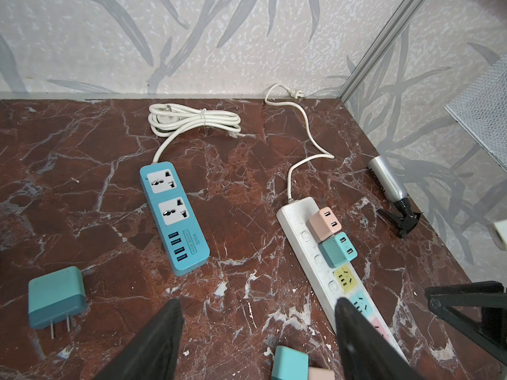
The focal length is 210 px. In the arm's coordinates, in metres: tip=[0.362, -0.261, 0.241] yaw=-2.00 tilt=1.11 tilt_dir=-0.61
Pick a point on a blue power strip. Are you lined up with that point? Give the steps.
Blue power strip: pixel (181, 232)
Where the gripper would land if lowered straight down: (196, 336)
Offset right in the image ~ -0.041 m
Offset up in the image ~ 0.112 m
Image right, in the arm's axes = (cos(yaw), sin(yaw)) = (cos(-2.00), sin(-2.00)) = (-0.416, -0.909)
Image up, in the arm's axes = (-sin(yaw), cos(yaw)) = (0.909, -0.416)
Move = offset right * image right + offset up * image up = -0.041 * (-0.416, -0.909) + 0.112 * (0.909, -0.416) = (0.119, -0.009) m
Target = tip + move = (0.362, -0.261) + (0.119, -0.009) = (0.481, -0.270) m
Length of the move = sqrt(0.119**2 + (-0.009)**2) = 0.119 m
Lined up (within 0.02 m)? 0.119 >= 0.02, so no
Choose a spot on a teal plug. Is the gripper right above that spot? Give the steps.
Teal plug: pixel (56, 290)
Where the gripper would land if lowered straight down: (196, 336)
Offset right in the image ~ -0.154 m
Offset up in the image ~ 0.038 m
Image right, in the arm's axes = (cos(yaw), sin(yaw)) = (cos(-2.00), sin(-2.00)) = (-0.416, -0.909)
Image up, in the arm's axes = (-sin(yaw), cos(yaw)) = (0.909, -0.416)
Move = offset right * image right + offset up * image up = -0.154 * (-0.416, -0.909) + 0.038 * (0.909, -0.416) = (0.099, 0.124) m
Target = tip + move = (0.362, -0.261) + (0.099, 0.124) = (0.461, -0.137) m
Length of the move = sqrt(0.099**2 + 0.124**2) = 0.159 m
Lined up (within 0.02 m)? 0.159 >= 0.02, so no
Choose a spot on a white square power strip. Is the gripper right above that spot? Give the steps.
White square power strip: pixel (337, 282)
Where the gripper would land if lowered straight down: (196, 336)
Offset right in the image ~ 0.209 m
Offset up in the image ~ 0.067 m
Image right, in the arm's axes = (cos(yaw), sin(yaw)) = (cos(-2.00), sin(-2.00)) = (-0.416, -0.909)
Image up, in the arm's axes = (-sin(yaw), cos(yaw)) = (0.909, -0.416)
Move = offset right * image right + offset up * image up = 0.209 * (-0.416, -0.909) + 0.067 * (0.909, -0.416) = (-0.026, -0.218) m
Target = tip + move = (0.362, -0.261) + (-0.026, -0.218) = (0.336, -0.479) m
Length of the move = sqrt((-0.026)**2 + (-0.218)**2) = 0.220 m
Lined up (within 0.02 m)? 0.220 >= 0.02, so no
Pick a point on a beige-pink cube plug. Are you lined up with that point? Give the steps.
Beige-pink cube plug: pixel (324, 223)
Where the gripper would land if lowered straight down: (196, 336)
Offset right in the image ~ 0.171 m
Offset up in the image ~ 0.139 m
Image right, in the arm's axes = (cos(yaw), sin(yaw)) = (cos(-2.00), sin(-2.00)) = (-0.416, -0.909)
Image up, in the arm's axes = (-sin(yaw), cos(yaw)) = (0.909, -0.416)
Move = offset right * image right + offset up * image up = 0.171 * (-0.416, -0.909) + 0.139 * (0.909, -0.416) = (0.055, -0.213) m
Target = tip + move = (0.362, -0.261) + (0.055, -0.213) = (0.417, -0.474) m
Length of the move = sqrt(0.055**2 + (-0.213)**2) = 0.220 m
Lined up (within 0.02 m)? 0.220 >= 0.02, so no
